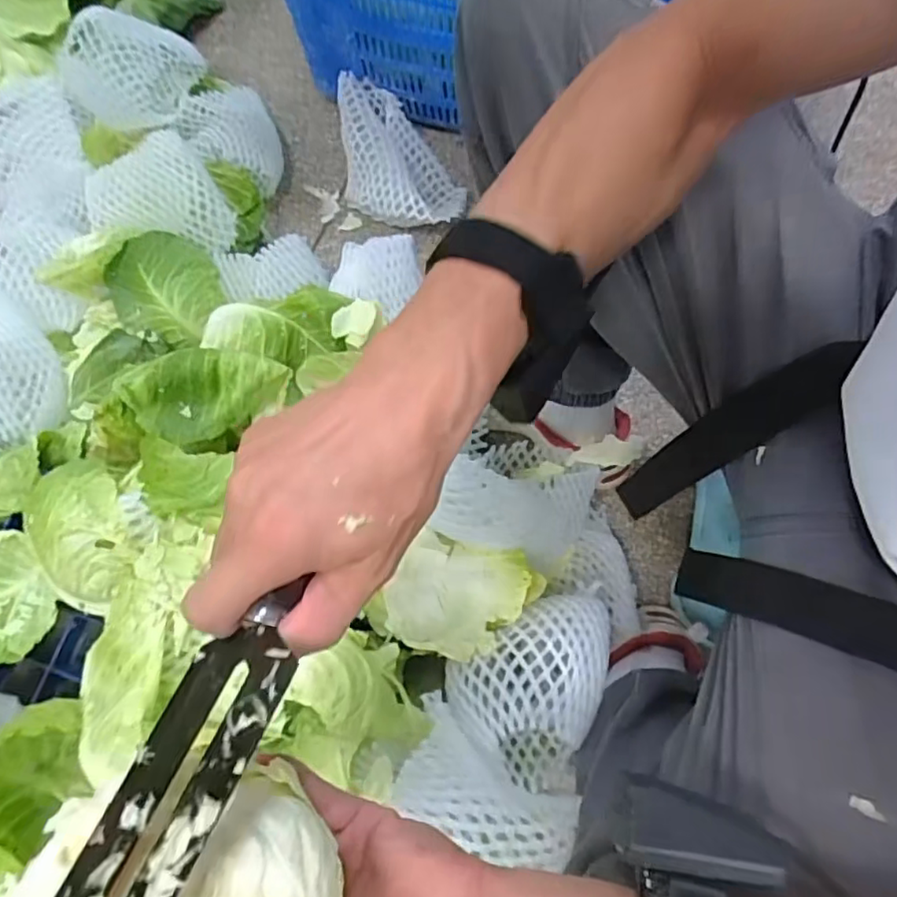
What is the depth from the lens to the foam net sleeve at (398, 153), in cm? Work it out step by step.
Edge pixels: (338, 78), (449, 222)
Real size across the line of sight ≈ 24.0 cm
Size in the image = √((449 − 338)² + (222 − 78)²) = 182 px
Focal length ≈ 620 px
Distance = focal length × real size / size in the image = 620 × 24.0 / 182 = 81.8 cm
